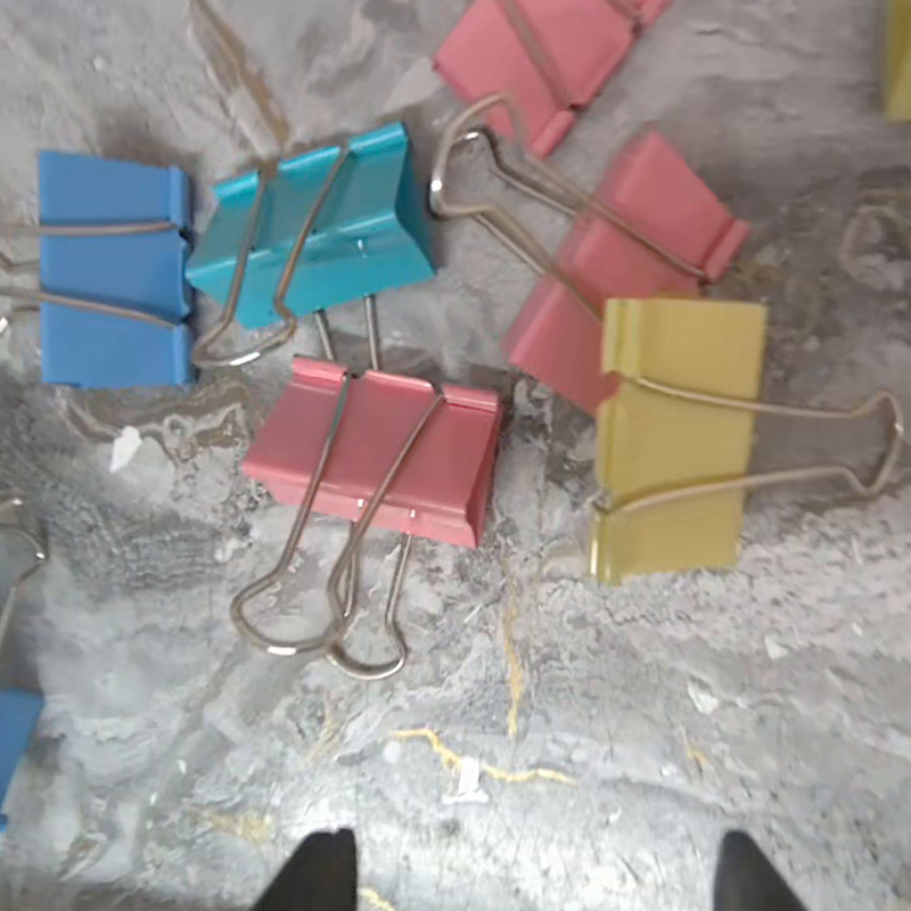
Q1. Which of the image's two halves, right or left, should you print if you want the blue binder clip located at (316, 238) in the print? Return JSON.
A1. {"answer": "left"}

Q2. If only the right half of the picture were kept, would the blue binder clip be cropped out? Return JSON.
A2. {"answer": "yes"}

